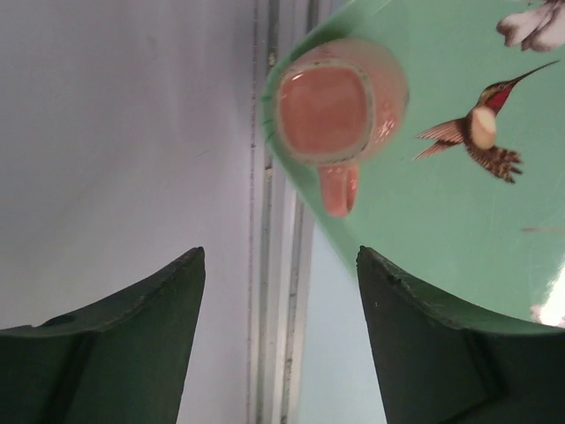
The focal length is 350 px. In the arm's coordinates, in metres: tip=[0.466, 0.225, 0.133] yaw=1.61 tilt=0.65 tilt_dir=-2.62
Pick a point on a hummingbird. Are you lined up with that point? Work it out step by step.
Hummingbird: pixel (473, 130)
Spot straight below the gripper: (333, 194)
Gap right in the image: about 0.083 m
Gap up in the image: about 0.047 m
Image right, in the arm's axes = (cos(yaw), sin(yaw)) = (cos(1.61), sin(1.61)) = (-0.039, 0.999)
Image up, in the arm's axes = (-sin(yaw), cos(yaw)) = (-0.999, -0.039)
Move = gap right * image right + gap up * image up = 0.083 * (-0.039, 0.999) + 0.047 * (-0.999, -0.039) = (-0.050, 0.081) m
Goal = tip + move = (0.466, 0.225) + (-0.050, 0.081) = (0.416, 0.306) m
Distance to move = sqrt((-0.050)^2 + 0.081^2) = 0.095 m
Lined up (within 0.02 m)? 0.095 >= 0.02, so no
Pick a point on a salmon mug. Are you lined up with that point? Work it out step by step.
Salmon mug: pixel (342, 94)
Spot straight below the gripper: (333, 194)
Gap right in the image: about 0.021 m
Gap up in the image: about 0.066 m
Image right, in the arm's axes = (cos(yaw), sin(yaw)) = (cos(1.61), sin(1.61)) = (-0.039, 0.999)
Image up, in the arm's axes = (-sin(yaw), cos(yaw)) = (-0.999, -0.039)
Move = gap right * image right + gap up * image up = 0.021 * (-0.039, 0.999) + 0.066 * (-0.999, -0.039) = (-0.067, 0.018) m
Goal = tip + move = (0.466, 0.225) + (-0.067, 0.018) = (0.399, 0.243) m
Distance to move = sqrt((-0.067)^2 + 0.018^2) = 0.069 m
Lined up (within 0.02 m)? 0.069 >= 0.02, so no
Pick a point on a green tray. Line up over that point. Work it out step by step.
Green tray: pixel (448, 221)
Spot straight below the gripper: (333, 194)
Gap right in the image: about 0.077 m
Gap up in the image: about -0.012 m
Image right, in the arm's axes = (cos(yaw), sin(yaw)) = (cos(1.61), sin(1.61)) = (-0.039, 0.999)
Image up, in the arm's axes = (-sin(yaw), cos(yaw)) = (-0.999, -0.039)
Move = gap right * image right + gap up * image up = 0.077 * (-0.039, 0.999) + (-0.012) * (-0.999, -0.039) = (0.009, 0.077) m
Goal = tip + move = (0.466, 0.225) + (0.009, 0.077) = (0.475, 0.302) m
Distance to move = sqrt(0.009^2 + 0.077^2) = 0.078 m
Lined up already (within 0.02 m)? 0.078 >= 0.02, so no
